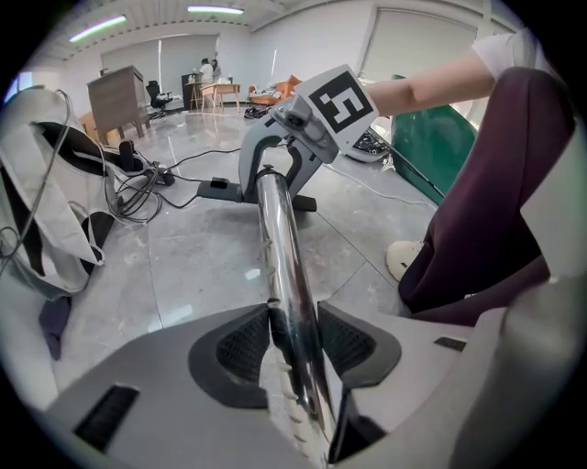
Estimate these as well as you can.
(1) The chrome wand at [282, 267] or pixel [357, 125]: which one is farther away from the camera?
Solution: Pixel [357, 125]
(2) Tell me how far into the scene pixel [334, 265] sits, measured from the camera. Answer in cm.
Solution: 28.3 cm
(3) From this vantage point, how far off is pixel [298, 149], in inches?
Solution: 6.6 in
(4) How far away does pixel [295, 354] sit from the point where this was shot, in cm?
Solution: 7.5 cm
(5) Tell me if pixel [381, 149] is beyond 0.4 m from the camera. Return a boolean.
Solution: True
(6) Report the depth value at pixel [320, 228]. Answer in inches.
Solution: 13.5 in
